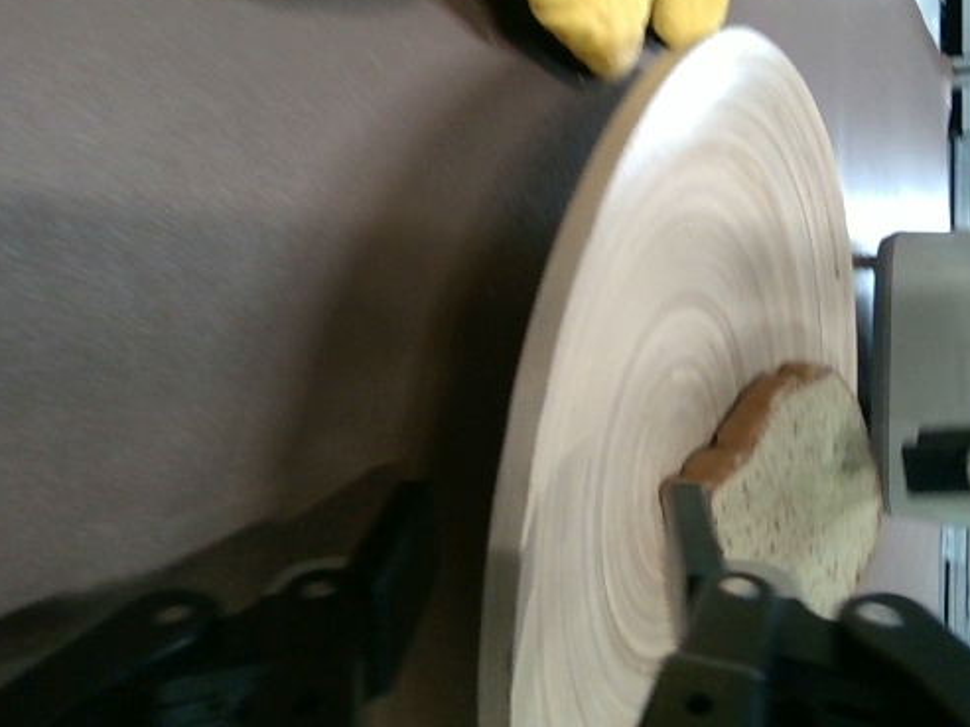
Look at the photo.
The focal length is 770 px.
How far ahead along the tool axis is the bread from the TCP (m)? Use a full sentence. Counting only the direction the gripper points, the bread is ahead of the jaw tips by 0.125m.
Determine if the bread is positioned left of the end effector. no
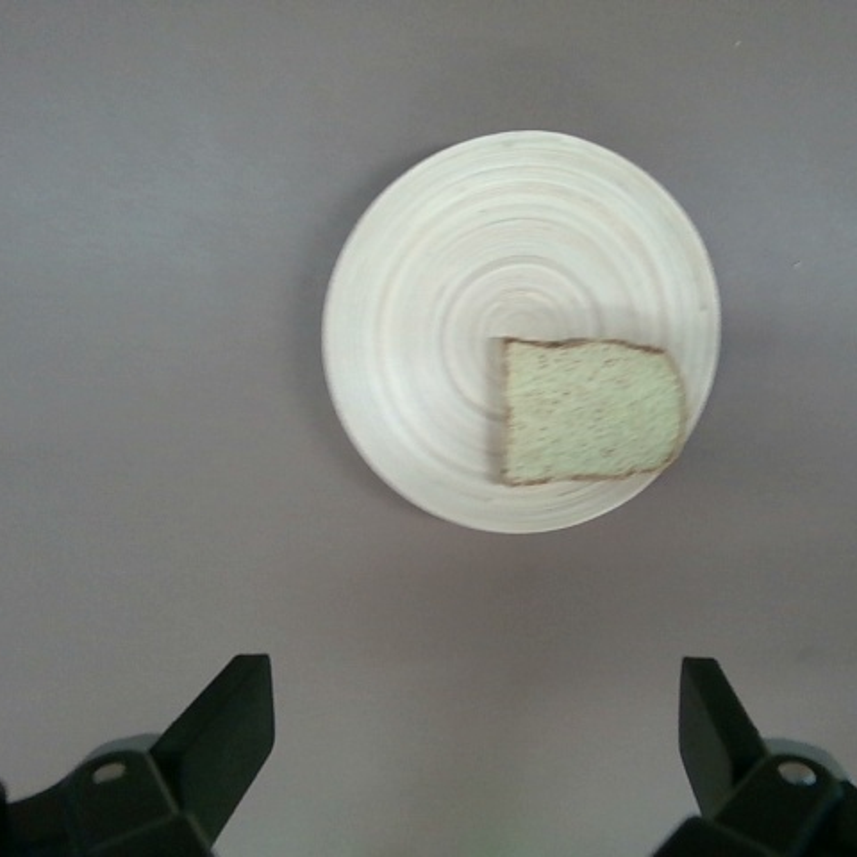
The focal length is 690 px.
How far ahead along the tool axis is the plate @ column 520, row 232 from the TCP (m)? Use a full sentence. Counting only the direction the gripper points, the plate is ahead of the jaw tips by 0.379m.
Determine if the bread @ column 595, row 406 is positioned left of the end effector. no
